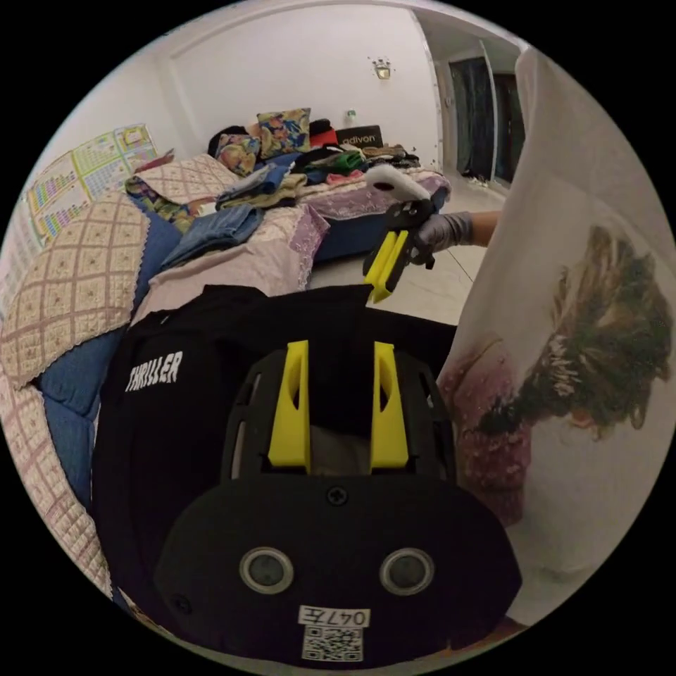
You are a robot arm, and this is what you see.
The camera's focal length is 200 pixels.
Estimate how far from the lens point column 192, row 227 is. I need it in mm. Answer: 852
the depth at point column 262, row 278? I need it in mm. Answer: 620
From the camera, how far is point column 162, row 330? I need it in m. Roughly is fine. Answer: 0.52
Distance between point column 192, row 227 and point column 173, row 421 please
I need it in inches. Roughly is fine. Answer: 44
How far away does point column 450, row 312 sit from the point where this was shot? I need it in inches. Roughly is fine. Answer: 50
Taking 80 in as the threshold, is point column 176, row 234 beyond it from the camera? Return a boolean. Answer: False
